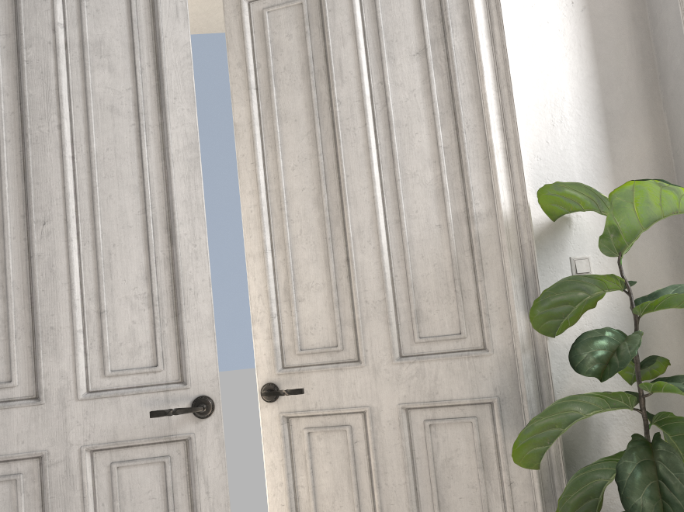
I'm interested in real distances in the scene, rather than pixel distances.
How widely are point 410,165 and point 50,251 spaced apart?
4.50ft

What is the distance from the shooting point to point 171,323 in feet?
7.99

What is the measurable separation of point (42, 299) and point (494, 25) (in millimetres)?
1941

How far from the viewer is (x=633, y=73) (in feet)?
8.88

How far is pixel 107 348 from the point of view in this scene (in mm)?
2392

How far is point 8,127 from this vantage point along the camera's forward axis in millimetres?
2465

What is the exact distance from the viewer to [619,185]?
2.64m

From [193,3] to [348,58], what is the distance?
3.14 ft

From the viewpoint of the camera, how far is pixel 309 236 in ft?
9.24

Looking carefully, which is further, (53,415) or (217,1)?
(217,1)

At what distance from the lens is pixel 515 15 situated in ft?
8.81

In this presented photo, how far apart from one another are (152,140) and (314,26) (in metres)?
0.87

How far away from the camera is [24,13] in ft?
8.22

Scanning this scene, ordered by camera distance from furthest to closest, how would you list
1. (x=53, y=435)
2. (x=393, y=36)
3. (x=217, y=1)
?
(x=217, y=1) > (x=393, y=36) > (x=53, y=435)

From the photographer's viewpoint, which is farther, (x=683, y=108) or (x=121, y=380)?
(x=683, y=108)

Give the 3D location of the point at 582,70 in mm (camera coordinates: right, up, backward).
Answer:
(934, 721, -2686)

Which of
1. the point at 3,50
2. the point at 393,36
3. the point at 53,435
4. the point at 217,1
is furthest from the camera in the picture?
the point at 217,1

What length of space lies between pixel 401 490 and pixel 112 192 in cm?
154

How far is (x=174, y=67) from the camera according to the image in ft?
8.33

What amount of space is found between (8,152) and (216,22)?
1431 millimetres

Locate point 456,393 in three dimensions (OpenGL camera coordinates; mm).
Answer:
(429, -515, -2568)

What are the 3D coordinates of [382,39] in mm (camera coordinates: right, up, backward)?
(163, 872, -2788)

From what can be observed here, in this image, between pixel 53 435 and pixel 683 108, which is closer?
pixel 53 435
